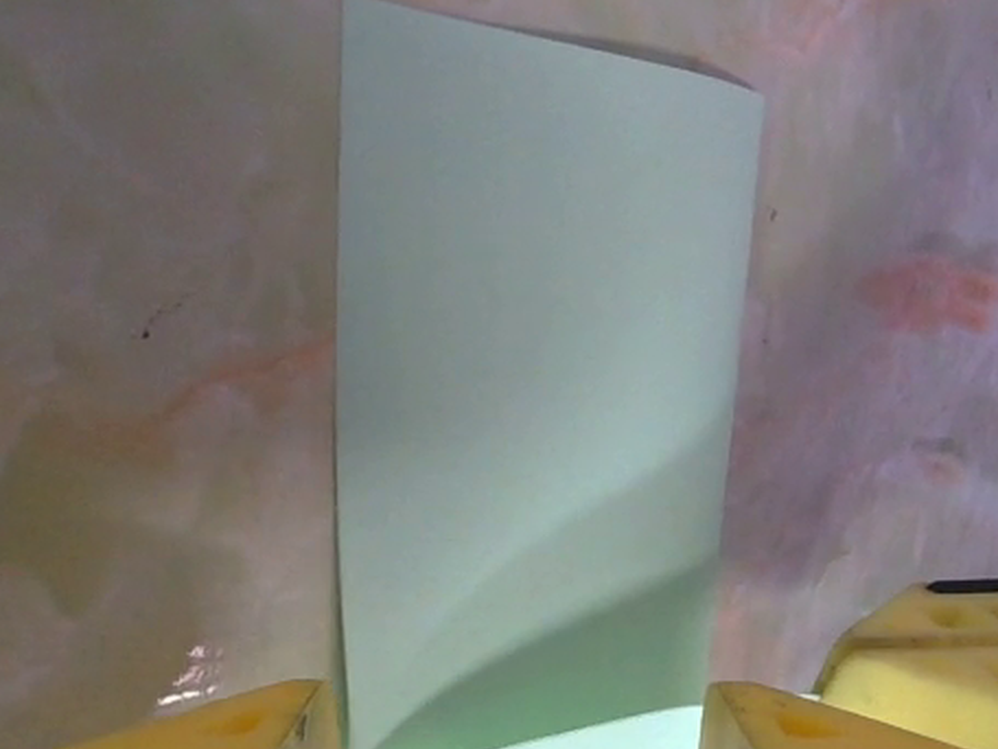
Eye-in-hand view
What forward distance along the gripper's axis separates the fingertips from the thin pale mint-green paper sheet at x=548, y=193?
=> The thin pale mint-green paper sheet at x=548, y=193 is 5.7 centimetres ahead.
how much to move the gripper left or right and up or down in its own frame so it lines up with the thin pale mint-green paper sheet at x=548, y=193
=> To line the gripper up with the thin pale mint-green paper sheet at x=548, y=193 in its own frame, it should move 0.4 centimetres to the right and 3.7 centimetres up.
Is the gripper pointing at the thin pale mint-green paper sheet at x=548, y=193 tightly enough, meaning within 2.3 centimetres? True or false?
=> false
